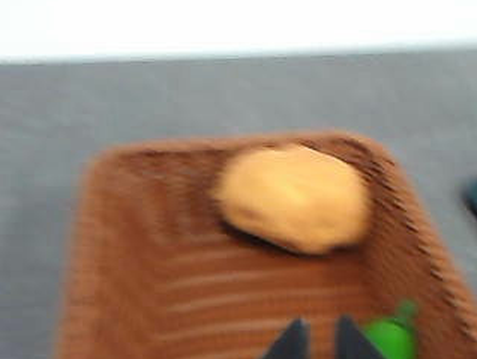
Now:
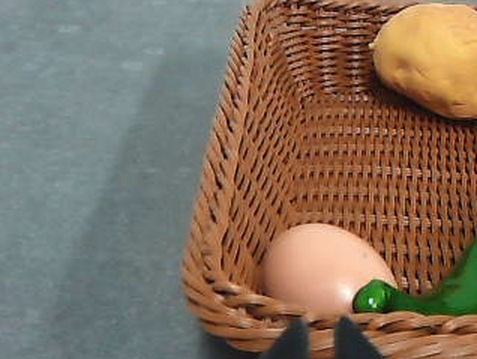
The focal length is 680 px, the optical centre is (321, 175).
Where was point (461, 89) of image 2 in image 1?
[303, 231]
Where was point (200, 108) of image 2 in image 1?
[55, 269]
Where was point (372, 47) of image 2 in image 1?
[218, 197]
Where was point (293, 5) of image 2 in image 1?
[139, 159]
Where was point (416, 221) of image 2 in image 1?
out of view
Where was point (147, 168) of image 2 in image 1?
out of view
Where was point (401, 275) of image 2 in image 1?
out of view
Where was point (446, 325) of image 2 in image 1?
out of view
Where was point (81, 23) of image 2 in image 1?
out of view
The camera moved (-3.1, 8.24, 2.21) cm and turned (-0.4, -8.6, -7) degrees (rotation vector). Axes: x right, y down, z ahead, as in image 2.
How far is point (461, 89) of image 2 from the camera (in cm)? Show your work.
Match in image 1: (303, 231)
Lens distortion: small
With the camera's turn undone = (303, 231) rotated by (0.4, 8.6, 7) degrees = (399, 230)
Disparity in y = 230 - 89 = 141 px
Pixels from centre = 230 - 175 = 55 px
Depth = (focal length * move down - pixels from centre * move ahead) / disparity = (680 * 8.24 - 55 * 2.21) / 141 = (5603.2 - 121.55) / 141 = 5481.65 / 141 = 38.9 cm
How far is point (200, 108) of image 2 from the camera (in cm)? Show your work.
Match in image 1: (55, 269)
Lens distortion: small
With the camera's turn undone = (55, 269) rotated by (0.4, 8.6, 7) degrees = (158, 234)
Disparity in y = 234 - 108 = 126 px
Pixels from centre = 234 - 175 = 59 px
Depth = (focal length * move down - pixels from centre * move ahead) / disparity = (680 * 8.24 - 59 * 2.21) / 126 = (5603.2 - 130.39) / 126 = 5472.81 / 126 = 43.4 cm
